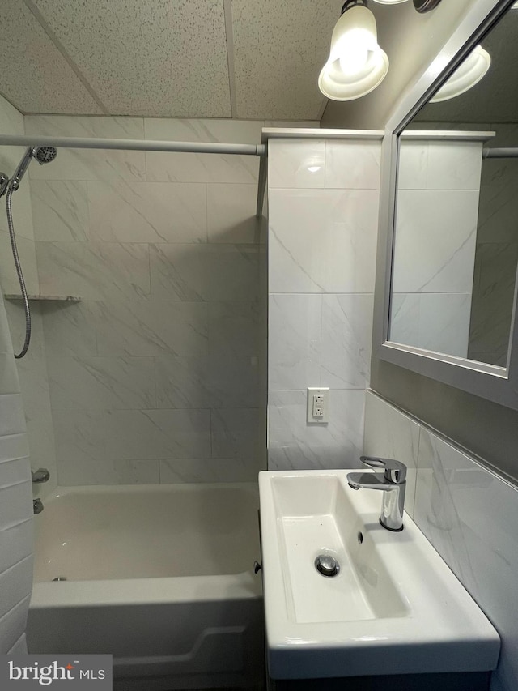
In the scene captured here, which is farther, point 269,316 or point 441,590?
point 269,316

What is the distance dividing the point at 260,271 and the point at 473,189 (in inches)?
42.4

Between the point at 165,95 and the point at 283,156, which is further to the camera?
the point at 165,95

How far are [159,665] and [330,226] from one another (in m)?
1.62

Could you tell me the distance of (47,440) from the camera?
1.56 meters

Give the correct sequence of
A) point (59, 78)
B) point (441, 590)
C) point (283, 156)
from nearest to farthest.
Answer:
point (441, 590) < point (283, 156) < point (59, 78)

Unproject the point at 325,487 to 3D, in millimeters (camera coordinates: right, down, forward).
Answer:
(214, 455, 892)

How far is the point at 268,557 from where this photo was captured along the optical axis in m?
0.60

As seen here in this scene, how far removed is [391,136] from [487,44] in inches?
12.8

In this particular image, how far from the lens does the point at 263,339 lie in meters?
1.56

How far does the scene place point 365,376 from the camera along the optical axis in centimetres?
99

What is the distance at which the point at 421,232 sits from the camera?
734 millimetres

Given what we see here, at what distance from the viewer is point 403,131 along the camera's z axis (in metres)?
0.78

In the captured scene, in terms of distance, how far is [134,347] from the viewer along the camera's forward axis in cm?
158

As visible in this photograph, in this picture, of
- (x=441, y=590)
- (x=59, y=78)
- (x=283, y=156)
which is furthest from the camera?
(x=59, y=78)

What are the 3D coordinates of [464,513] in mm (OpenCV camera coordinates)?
(392, 321, 529)

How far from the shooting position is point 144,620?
93 centimetres

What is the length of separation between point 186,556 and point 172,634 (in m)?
0.58

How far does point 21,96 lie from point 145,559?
2380mm

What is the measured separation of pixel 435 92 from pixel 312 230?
42 centimetres

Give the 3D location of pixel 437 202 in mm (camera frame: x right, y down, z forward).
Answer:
(430, -346, 670)

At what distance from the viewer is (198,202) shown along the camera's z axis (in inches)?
59.4

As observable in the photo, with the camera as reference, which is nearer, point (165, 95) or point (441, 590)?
point (441, 590)
